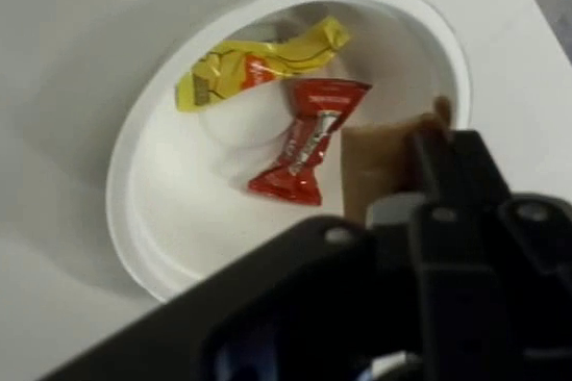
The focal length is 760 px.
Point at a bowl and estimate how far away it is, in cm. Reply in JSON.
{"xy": [188, 222], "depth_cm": 32.9}
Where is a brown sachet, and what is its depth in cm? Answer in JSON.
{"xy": [377, 172], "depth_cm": 16.9}
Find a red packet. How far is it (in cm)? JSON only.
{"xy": [327, 99], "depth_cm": 33.4}
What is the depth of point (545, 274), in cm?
10.9
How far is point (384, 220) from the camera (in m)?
0.135
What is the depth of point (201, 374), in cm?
9.2
